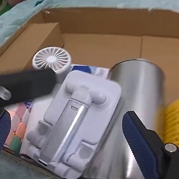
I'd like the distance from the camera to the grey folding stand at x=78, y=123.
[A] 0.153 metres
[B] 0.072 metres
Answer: A
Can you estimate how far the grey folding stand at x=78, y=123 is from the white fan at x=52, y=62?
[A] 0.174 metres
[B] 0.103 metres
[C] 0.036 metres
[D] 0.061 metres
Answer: B
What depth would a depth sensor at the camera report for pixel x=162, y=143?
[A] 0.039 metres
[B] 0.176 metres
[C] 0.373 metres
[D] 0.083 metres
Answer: D
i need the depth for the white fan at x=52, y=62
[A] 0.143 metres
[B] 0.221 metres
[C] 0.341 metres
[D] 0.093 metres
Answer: B
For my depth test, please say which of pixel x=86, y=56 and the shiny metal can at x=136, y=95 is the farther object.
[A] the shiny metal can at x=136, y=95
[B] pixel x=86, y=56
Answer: B
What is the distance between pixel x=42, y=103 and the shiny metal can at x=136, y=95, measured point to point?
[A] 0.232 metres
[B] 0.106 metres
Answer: B
